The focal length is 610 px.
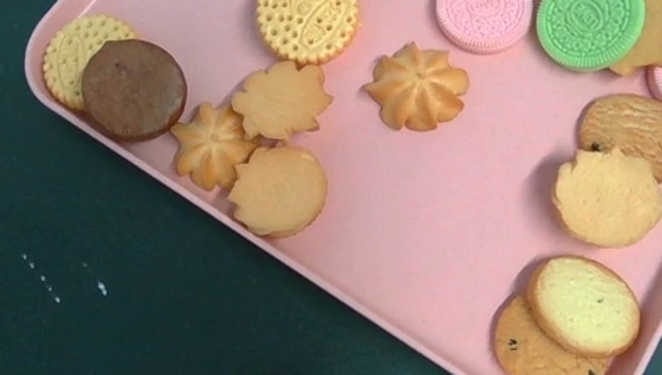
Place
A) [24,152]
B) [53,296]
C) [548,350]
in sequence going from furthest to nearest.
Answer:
[24,152]
[53,296]
[548,350]

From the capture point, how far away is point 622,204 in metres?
0.231

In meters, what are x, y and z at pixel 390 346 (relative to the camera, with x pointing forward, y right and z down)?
(0.241, 0.024, 0.064)

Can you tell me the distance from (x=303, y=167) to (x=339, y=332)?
0.069m

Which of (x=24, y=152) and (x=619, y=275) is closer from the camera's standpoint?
(x=619, y=275)

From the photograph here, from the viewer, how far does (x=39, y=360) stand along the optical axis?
257 mm

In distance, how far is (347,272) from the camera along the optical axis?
9.83 inches

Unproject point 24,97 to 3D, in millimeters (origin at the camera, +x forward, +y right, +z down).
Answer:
(298, -150, -44)

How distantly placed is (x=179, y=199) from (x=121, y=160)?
35 mm

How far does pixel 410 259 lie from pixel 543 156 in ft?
0.238

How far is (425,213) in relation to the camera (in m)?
0.254

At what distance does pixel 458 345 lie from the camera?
0.236m

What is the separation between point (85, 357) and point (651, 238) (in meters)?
0.239

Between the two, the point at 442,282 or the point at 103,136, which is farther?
the point at 103,136

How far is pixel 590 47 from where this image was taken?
0.833 feet

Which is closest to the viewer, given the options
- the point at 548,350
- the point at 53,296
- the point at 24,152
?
the point at 548,350

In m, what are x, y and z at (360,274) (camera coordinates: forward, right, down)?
(0.249, 0.012, 0.036)

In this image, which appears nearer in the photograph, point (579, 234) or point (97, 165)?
point (579, 234)

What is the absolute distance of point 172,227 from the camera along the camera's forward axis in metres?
0.268

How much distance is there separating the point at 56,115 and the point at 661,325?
27.8 cm

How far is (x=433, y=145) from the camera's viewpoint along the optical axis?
10.34 inches

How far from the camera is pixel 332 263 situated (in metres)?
0.252

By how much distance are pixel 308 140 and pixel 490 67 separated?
8.8cm
